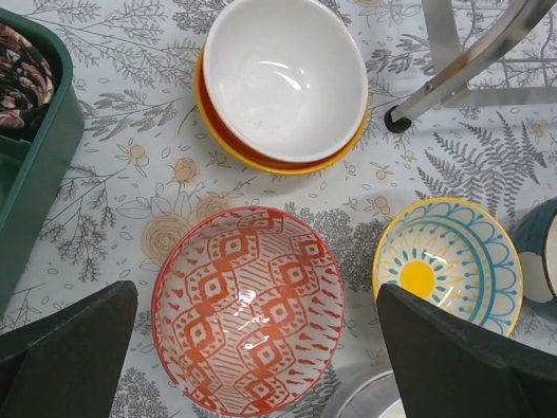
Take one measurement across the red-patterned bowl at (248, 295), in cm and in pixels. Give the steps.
Physical span ~ 11.5 cm
Opposite edges: (247, 207), (247, 415)
Span in the image = 415 - 207 = 208 px
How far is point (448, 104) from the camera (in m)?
0.32
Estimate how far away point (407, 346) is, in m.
0.12
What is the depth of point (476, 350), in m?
0.09
